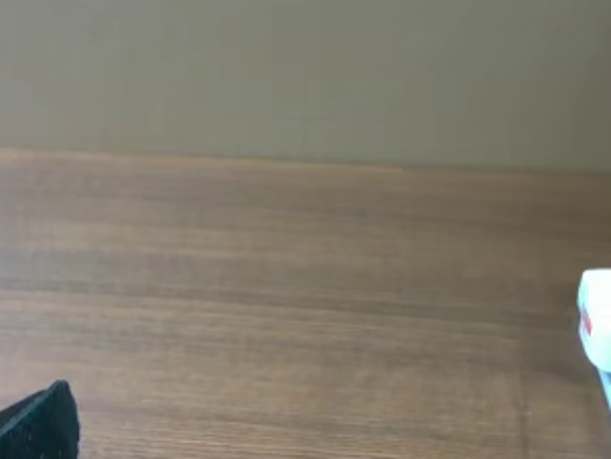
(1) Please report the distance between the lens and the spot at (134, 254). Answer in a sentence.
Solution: The depth of the spot at (134, 254) is 0.510 m.
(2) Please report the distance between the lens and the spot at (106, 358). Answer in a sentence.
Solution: The depth of the spot at (106, 358) is 0.408 m.
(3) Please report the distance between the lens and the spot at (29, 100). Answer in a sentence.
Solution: The depth of the spot at (29, 100) is 0.671 m.
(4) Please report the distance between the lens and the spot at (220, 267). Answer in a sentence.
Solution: The depth of the spot at (220, 267) is 0.491 m.
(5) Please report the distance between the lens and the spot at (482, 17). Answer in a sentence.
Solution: The depth of the spot at (482, 17) is 0.562 m.
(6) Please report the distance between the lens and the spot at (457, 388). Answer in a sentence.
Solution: The depth of the spot at (457, 388) is 0.369 m.
